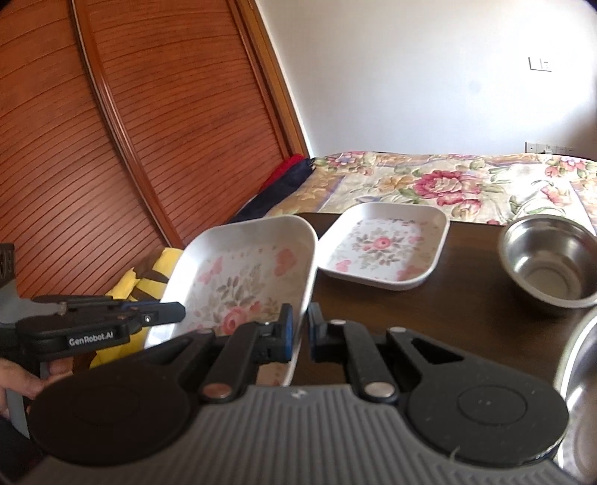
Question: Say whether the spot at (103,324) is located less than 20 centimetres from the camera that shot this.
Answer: Yes

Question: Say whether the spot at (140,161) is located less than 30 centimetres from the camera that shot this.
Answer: No

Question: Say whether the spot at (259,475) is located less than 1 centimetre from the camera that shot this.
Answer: No

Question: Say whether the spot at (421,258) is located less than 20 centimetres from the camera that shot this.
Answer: No

